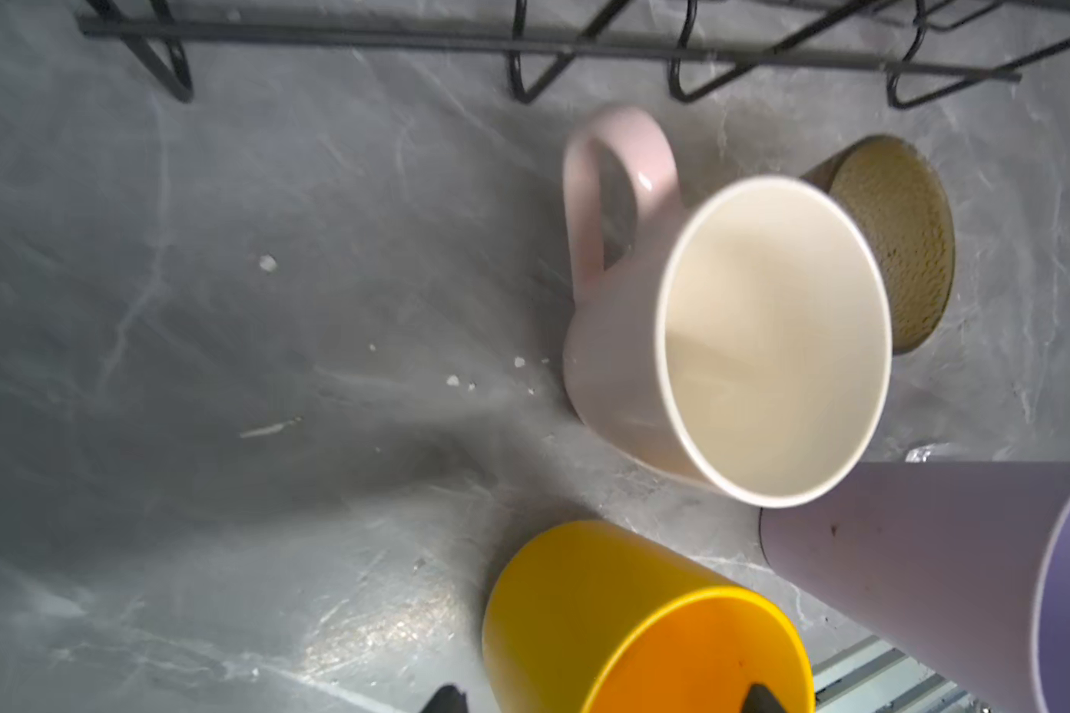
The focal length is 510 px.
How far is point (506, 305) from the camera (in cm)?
20.5
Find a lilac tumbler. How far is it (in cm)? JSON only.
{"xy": [1002, 565], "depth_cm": 15.6}
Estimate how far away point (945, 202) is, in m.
0.200
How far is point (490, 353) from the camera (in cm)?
20.3
